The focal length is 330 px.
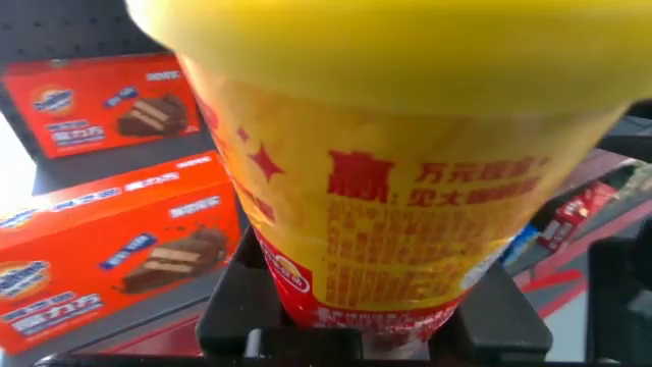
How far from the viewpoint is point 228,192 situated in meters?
0.26
